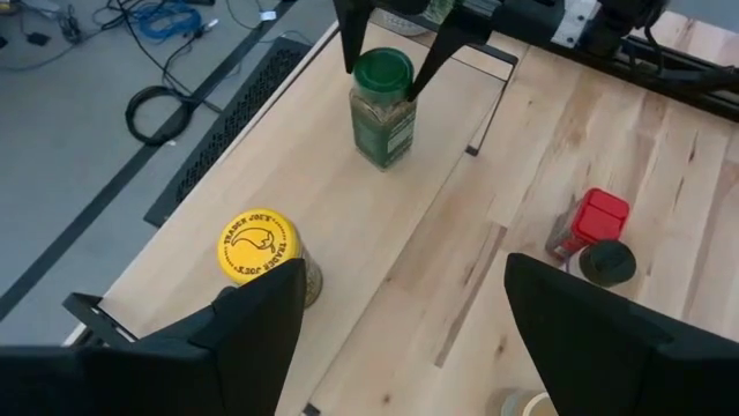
1. Work out how far the shelf at x=346, y=220 is from the camera's viewpoint. Round it. Reply in plain English.
The shelf at x=346, y=220 lies at roughly 0.34 m from the camera.
2. Please estimate how far the green-lidded jar at x=383, y=104 lies from the shelf at x=346, y=220. Round it. Reply in plain English.
Going straight from the green-lidded jar at x=383, y=104 to the shelf at x=346, y=220 covers 0.11 m.
3. i need the depth for the yellow-lidded jar at x=263, y=257
Round it. Reply in plain English.
From where the picture was taken, the yellow-lidded jar at x=263, y=257 is about 0.22 m away.
